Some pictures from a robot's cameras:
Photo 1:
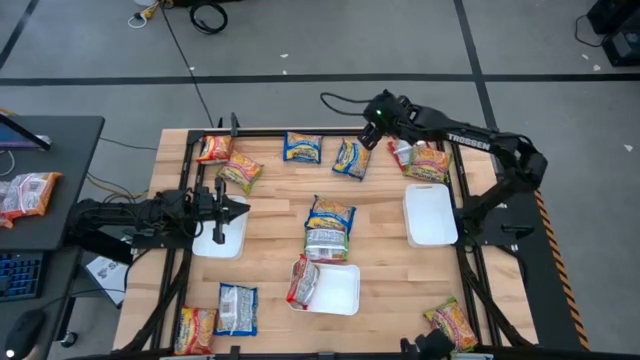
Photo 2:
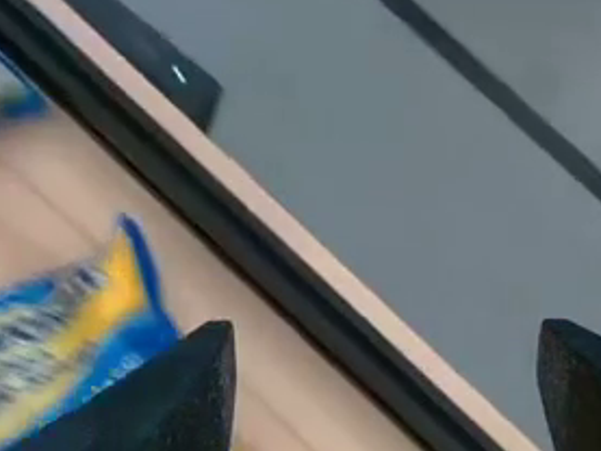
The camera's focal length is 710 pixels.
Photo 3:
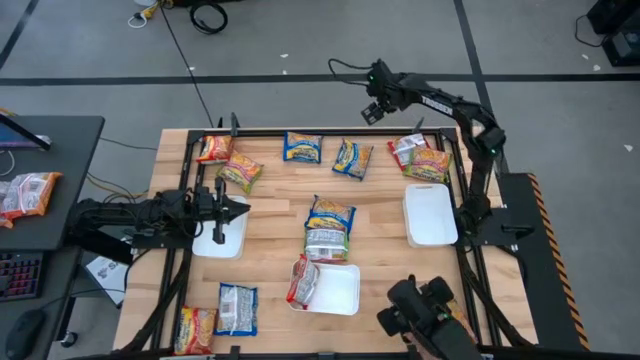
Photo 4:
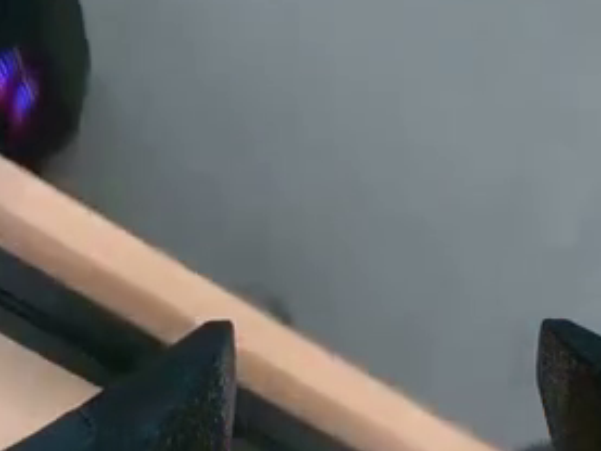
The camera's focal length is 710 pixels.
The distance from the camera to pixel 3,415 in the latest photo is 220 millimeters.
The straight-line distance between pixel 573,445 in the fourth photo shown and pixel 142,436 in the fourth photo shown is 57 millimeters.
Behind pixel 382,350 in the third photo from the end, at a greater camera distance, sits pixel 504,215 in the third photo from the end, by 1145 millimeters.
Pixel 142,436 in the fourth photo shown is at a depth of 70 millimeters.
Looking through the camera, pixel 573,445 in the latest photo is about 92 millimeters away.
